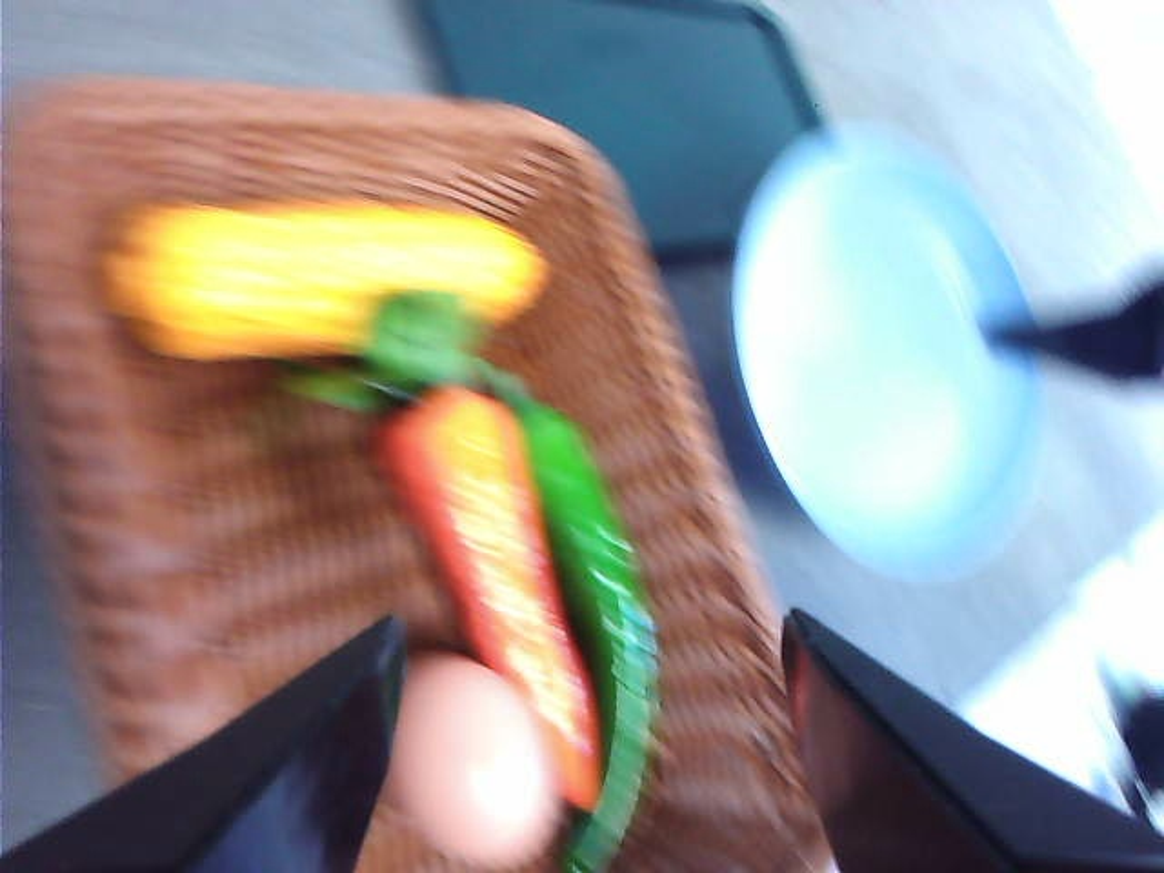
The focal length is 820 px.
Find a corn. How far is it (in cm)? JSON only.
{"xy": [273, 280], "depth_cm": 23.7}
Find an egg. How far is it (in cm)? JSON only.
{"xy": [470, 773], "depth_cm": 22.7}
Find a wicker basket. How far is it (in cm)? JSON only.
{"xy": [228, 531], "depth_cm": 25.2}
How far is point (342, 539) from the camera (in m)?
0.271
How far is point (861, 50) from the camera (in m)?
0.609
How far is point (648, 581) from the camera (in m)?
0.306
